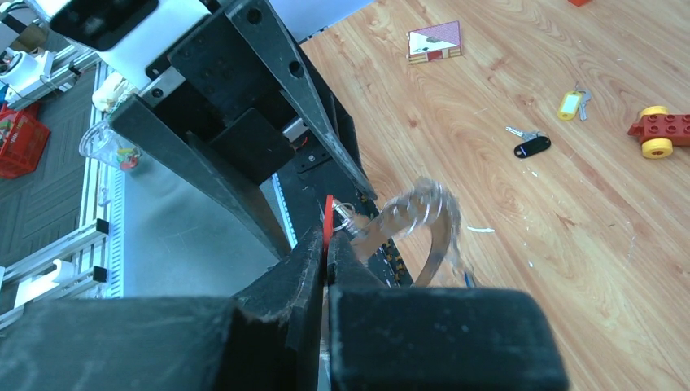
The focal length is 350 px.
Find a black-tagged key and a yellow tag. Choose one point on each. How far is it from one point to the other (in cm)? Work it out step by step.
Black-tagged key: pixel (535, 146), depth ~ 48.0 cm
Yellow tag: pixel (569, 107), depth ~ 48.7 cm
Difference across the image ~ 7.5 cm
Depth difference = 48.7 - 48.0 = 0.7 cm
Straight-line distance = sqrt(difference across the image**2 + depth difference**2) = sqrt(7.5**2 + 0.7**2) = 7.5 cm
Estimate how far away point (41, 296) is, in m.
0.68
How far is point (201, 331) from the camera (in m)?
0.03
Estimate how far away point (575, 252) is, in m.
0.41
